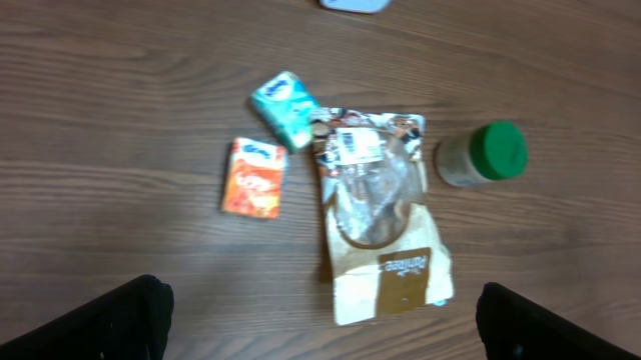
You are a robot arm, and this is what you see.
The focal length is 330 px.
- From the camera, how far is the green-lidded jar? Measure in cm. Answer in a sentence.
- The depth is 35.7cm.
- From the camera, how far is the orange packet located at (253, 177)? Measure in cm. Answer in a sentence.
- The depth is 31.2cm.
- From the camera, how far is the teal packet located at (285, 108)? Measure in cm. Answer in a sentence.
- The depth is 33.6cm.
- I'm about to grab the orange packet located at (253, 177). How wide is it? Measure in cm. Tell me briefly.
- The orange packet located at (253, 177): about 5.4cm.
